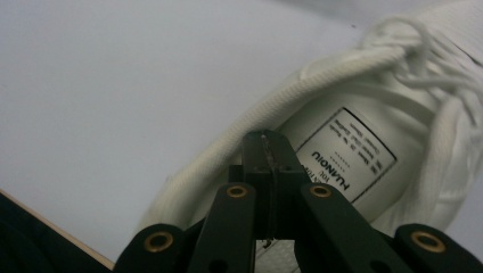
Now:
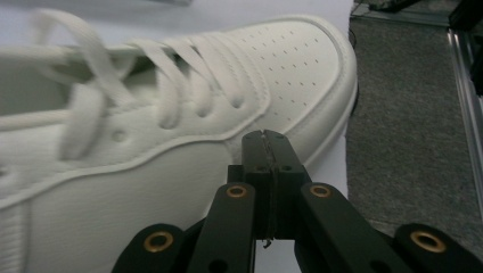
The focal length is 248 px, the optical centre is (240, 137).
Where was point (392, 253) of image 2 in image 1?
on the gripper
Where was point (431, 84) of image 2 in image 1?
out of view
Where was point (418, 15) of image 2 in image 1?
out of view
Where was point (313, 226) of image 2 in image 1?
on the gripper
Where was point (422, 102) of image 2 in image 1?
out of view
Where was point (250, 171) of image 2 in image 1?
on the gripper
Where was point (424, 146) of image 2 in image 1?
out of view
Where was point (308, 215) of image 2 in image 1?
on the gripper
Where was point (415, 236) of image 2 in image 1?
on the gripper
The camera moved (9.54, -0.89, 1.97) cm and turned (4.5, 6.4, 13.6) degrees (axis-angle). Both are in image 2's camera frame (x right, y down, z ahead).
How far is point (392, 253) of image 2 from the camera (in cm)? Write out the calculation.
In image 1: it moves with the camera, so can't triangulate
Estimated depth ≈ 5.0 cm
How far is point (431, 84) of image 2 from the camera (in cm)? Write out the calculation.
In image 1: out of view, so can't triangulate
Estimated depth ≈ 97.3 cm
